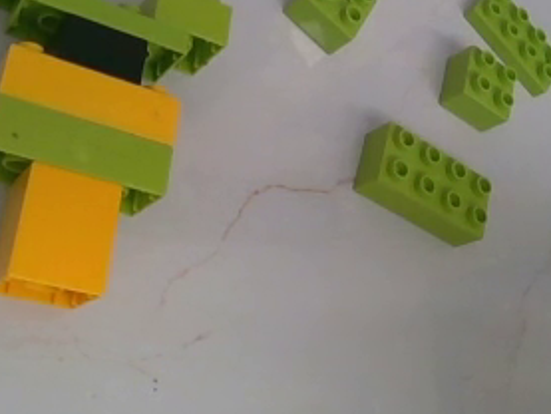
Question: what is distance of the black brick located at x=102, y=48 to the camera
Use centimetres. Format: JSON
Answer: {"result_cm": 27.3}

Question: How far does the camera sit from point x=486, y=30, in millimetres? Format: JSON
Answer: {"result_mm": 427}

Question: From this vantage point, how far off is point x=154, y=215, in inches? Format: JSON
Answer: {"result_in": 11.9}

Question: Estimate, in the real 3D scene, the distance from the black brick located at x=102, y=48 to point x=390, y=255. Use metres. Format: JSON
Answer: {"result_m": 0.162}

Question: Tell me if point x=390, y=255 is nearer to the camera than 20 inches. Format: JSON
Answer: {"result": true}

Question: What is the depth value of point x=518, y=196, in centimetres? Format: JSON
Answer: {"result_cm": 41.4}

